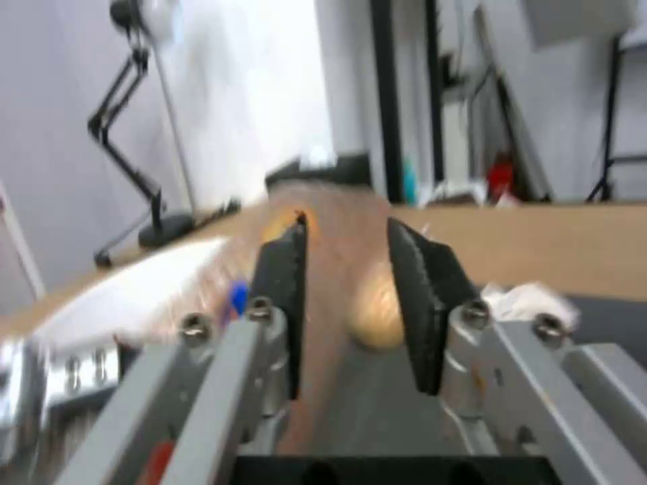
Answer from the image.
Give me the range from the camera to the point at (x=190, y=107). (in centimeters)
94.6 centimeters

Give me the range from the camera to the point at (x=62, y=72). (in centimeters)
102.1 centimeters

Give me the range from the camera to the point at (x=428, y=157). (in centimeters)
137.2 centimeters

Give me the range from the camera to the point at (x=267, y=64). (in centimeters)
78.3 centimeters

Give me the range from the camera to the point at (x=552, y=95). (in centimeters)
230.1 centimeters

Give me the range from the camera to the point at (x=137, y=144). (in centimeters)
103.1 centimeters

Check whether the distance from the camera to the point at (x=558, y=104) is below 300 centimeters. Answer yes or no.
yes

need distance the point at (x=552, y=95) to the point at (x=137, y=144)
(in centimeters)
260.5 centimeters

